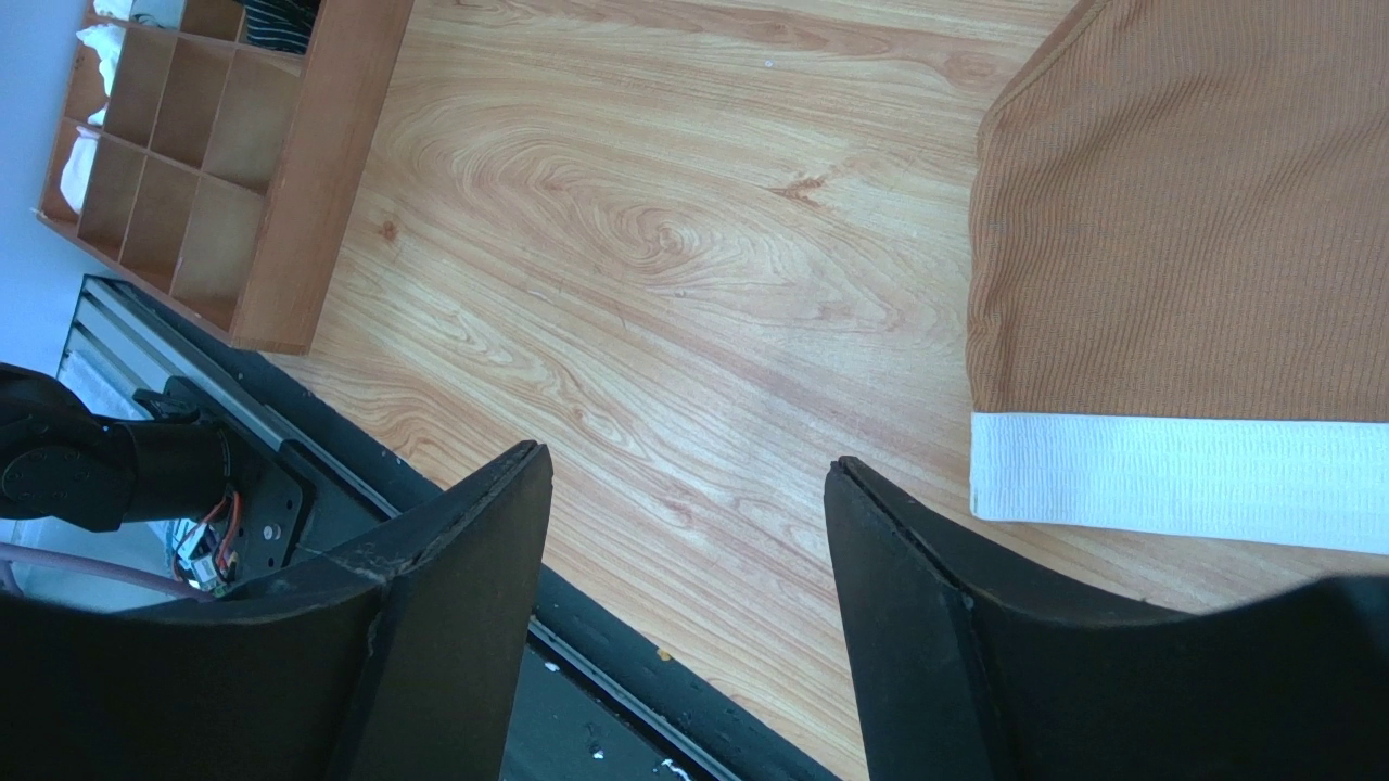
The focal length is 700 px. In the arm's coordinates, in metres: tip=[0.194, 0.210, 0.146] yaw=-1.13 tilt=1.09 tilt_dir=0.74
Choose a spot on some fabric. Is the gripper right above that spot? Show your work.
Fabric: pixel (1179, 218)
Where the gripper would land: (861, 473)
Offset right in the image ≈ 0.106 m
Offset up in the image ≈ 0.076 m
Image right, in the arm's axes = (cos(yaw), sin(yaw)) = (cos(-1.13), sin(-1.13)) = (0.427, -0.904)
Image up, in the arm's axes = (-sin(yaw), cos(yaw)) = (0.904, 0.427)
Move = offset right × image right + offset up × image up = 0.106 × (0.427, -0.904) + 0.076 × (0.904, 0.427) = (0.114, -0.063) m
Goal = tip + move = (0.194, 0.210) + (0.114, -0.063) = (0.308, 0.147) m
Length of the move = √(0.114² + (-0.063)²) = 0.130 m
Lined up (within 0.02 m)? 0.130 ≥ 0.02, so no
